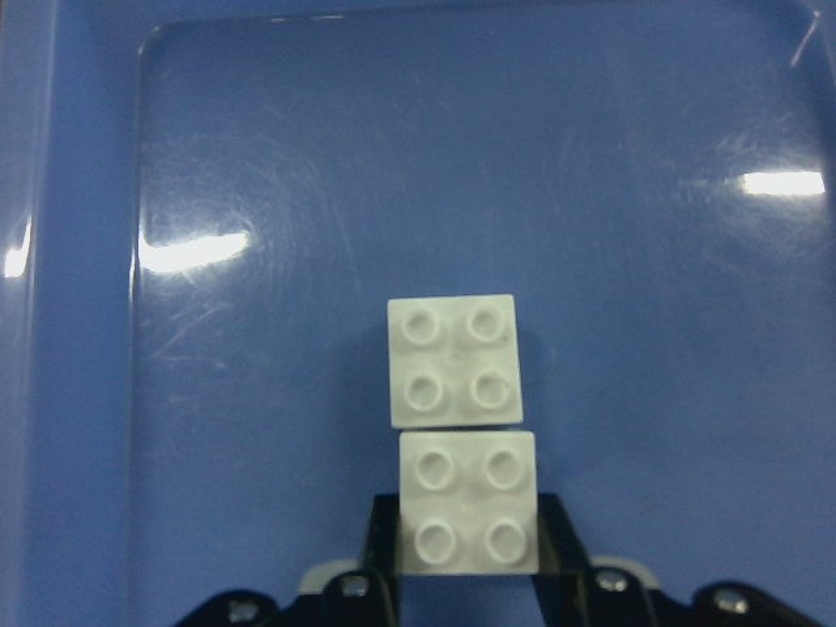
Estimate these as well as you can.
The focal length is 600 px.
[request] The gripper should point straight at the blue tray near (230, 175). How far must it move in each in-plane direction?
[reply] 69mm left, 98mm up.
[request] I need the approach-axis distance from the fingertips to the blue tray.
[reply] ~28mm.
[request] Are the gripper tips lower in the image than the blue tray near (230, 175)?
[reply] Yes.
